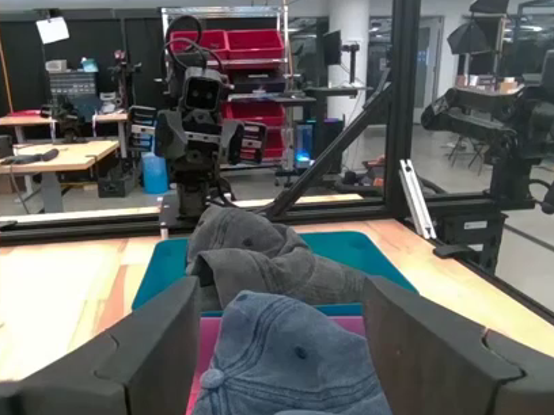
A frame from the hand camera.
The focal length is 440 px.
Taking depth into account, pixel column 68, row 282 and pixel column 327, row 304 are 36.6cm apart.
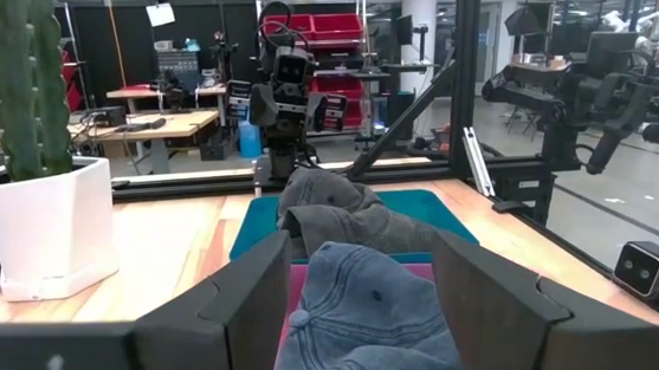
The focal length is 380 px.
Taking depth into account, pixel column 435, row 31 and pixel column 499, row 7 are 72.1cm apart.
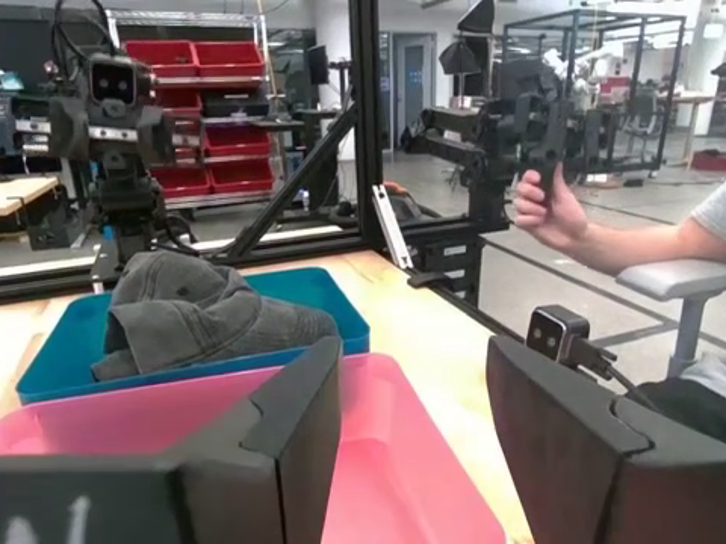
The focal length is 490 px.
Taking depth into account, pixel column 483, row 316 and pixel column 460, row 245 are 33.3cm apart.
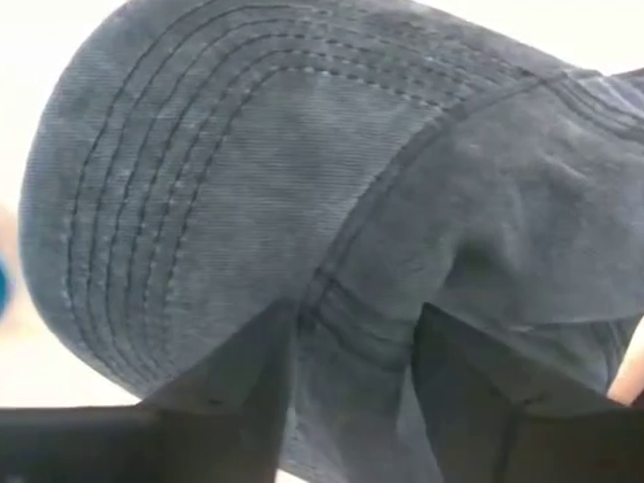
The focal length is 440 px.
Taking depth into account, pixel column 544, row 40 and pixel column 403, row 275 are 11.7cm apart.
